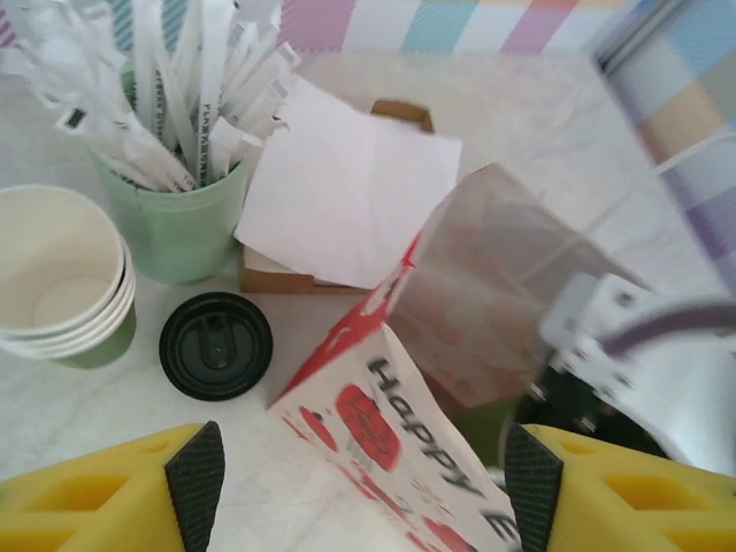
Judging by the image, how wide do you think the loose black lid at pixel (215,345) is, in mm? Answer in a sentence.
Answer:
The span of the loose black lid at pixel (215,345) from edge to edge is 90 mm.
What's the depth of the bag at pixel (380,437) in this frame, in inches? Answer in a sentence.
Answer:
The z-distance from the camera to the bag at pixel (380,437) is 9.2 in.
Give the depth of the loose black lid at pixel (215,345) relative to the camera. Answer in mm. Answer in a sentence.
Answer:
The loose black lid at pixel (215,345) sits 384 mm from the camera.
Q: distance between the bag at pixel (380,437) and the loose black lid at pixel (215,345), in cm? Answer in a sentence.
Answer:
Measured in 3D, the distance from the bag at pixel (380,437) to the loose black lid at pixel (215,345) is 20.3 cm.
